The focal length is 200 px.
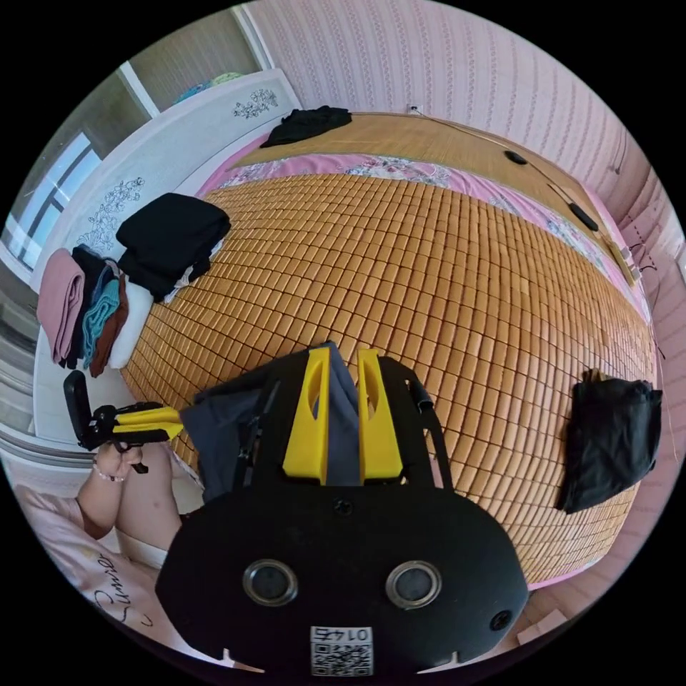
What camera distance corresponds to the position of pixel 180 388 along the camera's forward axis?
0.343m

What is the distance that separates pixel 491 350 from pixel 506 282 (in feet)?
0.489

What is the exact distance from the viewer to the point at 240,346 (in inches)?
13.50

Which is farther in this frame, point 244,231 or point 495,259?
point 244,231

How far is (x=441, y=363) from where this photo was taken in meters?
0.280

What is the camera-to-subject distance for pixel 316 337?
0.324 metres

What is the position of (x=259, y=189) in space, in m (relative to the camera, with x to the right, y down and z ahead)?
(-0.285, -0.550, 0.522)

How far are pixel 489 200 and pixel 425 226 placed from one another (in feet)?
0.866

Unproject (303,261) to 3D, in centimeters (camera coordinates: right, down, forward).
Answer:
(-7.7, -17.6, 37.4)

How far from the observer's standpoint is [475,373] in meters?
0.264

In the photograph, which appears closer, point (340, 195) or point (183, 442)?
point (183, 442)

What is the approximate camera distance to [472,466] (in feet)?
0.730

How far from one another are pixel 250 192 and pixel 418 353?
0.745m

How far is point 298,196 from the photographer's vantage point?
0.456 metres

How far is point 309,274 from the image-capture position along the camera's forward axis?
0.363 m

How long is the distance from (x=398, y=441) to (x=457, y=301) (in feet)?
1.030

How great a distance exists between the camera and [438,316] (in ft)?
0.987

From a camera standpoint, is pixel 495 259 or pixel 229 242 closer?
pixel 495 259

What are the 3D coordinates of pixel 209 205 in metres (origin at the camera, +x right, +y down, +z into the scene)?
(-0.360, -0.393, 0.389)

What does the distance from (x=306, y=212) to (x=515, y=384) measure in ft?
1.854

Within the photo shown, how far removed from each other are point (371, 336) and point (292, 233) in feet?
1.007

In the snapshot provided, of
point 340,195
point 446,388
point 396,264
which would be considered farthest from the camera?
point 340,195

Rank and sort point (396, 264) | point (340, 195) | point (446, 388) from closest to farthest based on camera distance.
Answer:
point (446, 388), point (396, 264), point (340, 195)
